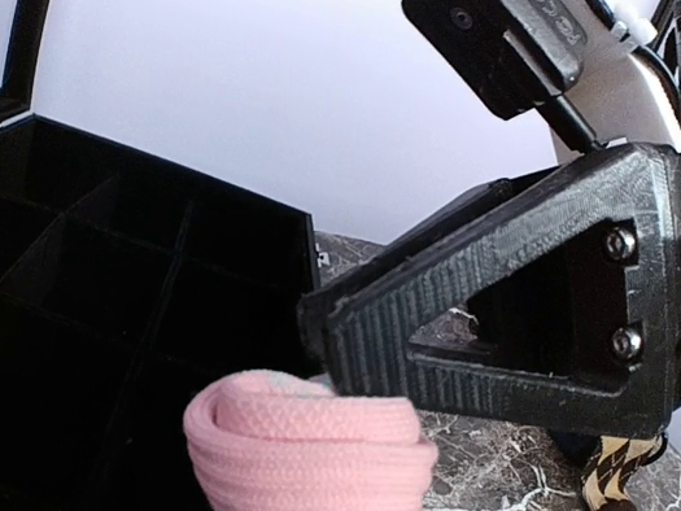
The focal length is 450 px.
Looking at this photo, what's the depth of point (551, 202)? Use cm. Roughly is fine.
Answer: 9
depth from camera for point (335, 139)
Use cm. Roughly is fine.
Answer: 50
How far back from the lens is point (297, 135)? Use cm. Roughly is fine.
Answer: 48
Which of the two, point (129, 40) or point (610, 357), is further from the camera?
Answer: point (129, 40)
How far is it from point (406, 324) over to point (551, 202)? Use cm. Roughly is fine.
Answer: 4
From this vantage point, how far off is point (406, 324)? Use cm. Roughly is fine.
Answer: 9
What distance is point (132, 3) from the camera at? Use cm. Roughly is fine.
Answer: 32
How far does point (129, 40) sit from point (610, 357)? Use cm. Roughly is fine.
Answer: 42
